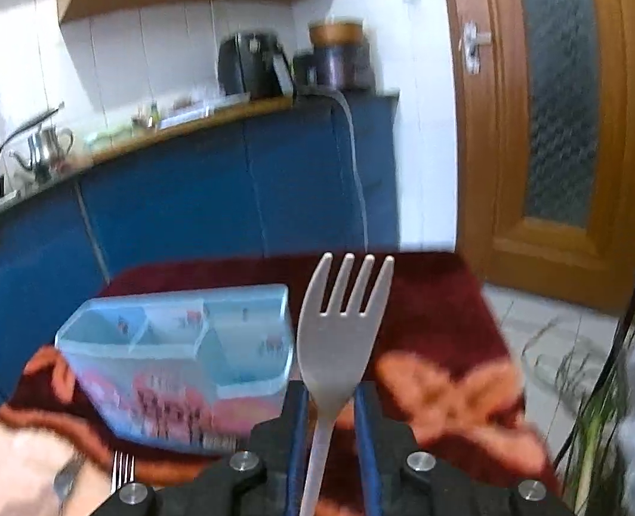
The point at [105, 204] and the point at [591, 339]: which is further from the camera?
The point at [591, 339].
Tell me the distance from the viewpoint to the point at [156, 61]. Give it in mm. No need to be exact. Say it as you would aloud.
One thousand one hundred forty-nine millimetres.
Assess if the point at [469, 503] is at a larger distance from the camera than the point at [559, 200].
Nope.
Need depth of the point at [504, 215] from the camera. Give it in mm. No need to be exact. Say it as you would aloud.
One thousand two hundred sixty millimetres.
Measure the straight-line distance from the point at [591, 339] to the point at [504, 215]. Give it in mm. No need to be exact. Say it as you would aloud.
Five hundred seventy-seven millimetres.
